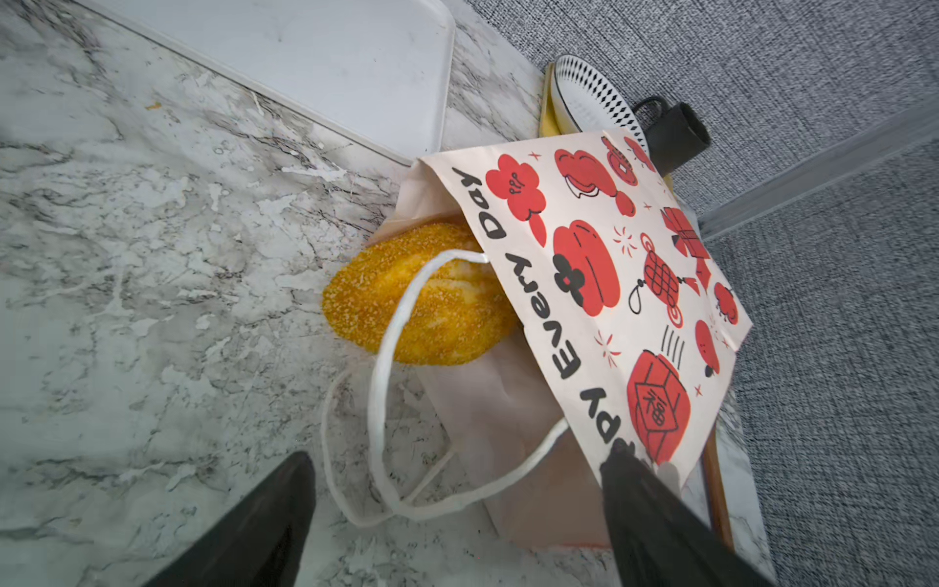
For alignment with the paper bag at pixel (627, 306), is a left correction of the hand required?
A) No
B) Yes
A
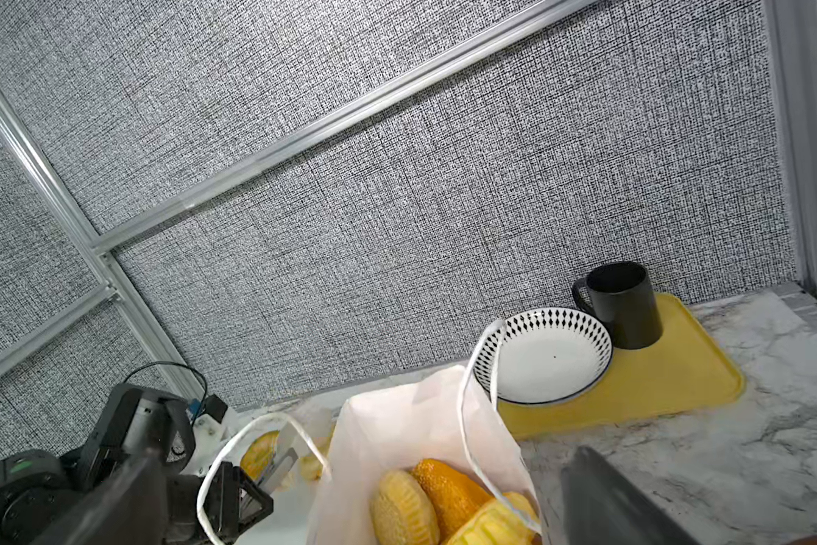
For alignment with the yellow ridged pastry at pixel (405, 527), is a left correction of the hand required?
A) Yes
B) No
B
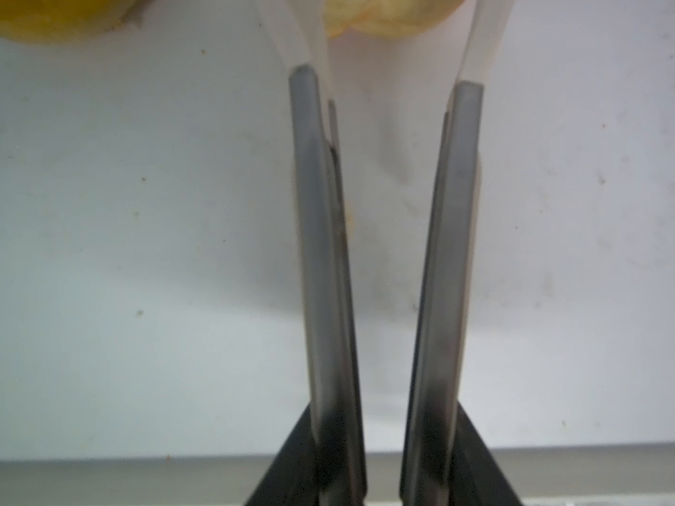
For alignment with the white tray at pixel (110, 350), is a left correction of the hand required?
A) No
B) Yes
B
